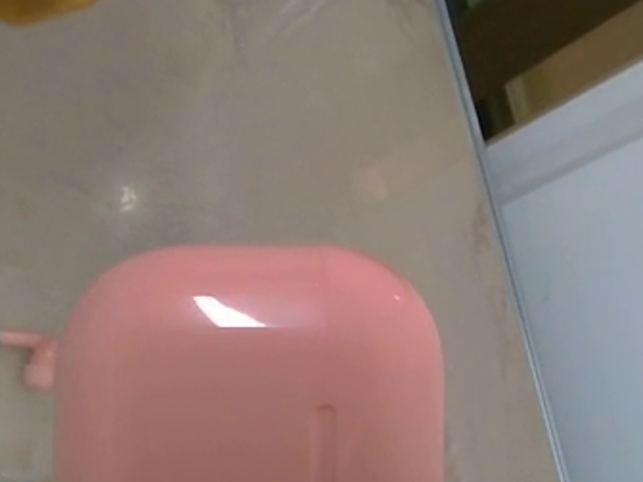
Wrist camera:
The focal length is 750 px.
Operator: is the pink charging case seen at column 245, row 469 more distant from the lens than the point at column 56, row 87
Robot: no
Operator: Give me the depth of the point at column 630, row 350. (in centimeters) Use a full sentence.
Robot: The estimated depth of the point at column 630, row 350 from the camera is 63.2 centimetres.
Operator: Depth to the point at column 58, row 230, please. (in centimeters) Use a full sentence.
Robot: In camera coordinates, the point at column 58, row 230 has a depth of 33.4 centimetres.
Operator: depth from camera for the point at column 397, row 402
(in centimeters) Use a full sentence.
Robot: The z-distance from the camera to the point at column 397, row 402 is 7.9 centimetres.
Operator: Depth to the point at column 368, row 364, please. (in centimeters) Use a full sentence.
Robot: From the viewpoint of this photo, the point at column 368, row 364 is 7.8 centimetres away.
